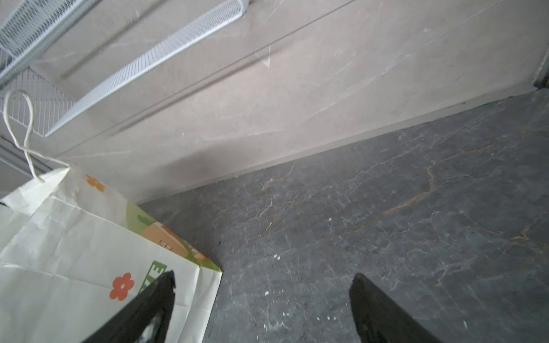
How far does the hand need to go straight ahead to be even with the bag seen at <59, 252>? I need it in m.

roughly 0.074 m

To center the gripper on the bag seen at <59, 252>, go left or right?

left

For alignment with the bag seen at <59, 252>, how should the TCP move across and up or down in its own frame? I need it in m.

left 0.195 m; down 0.062 m

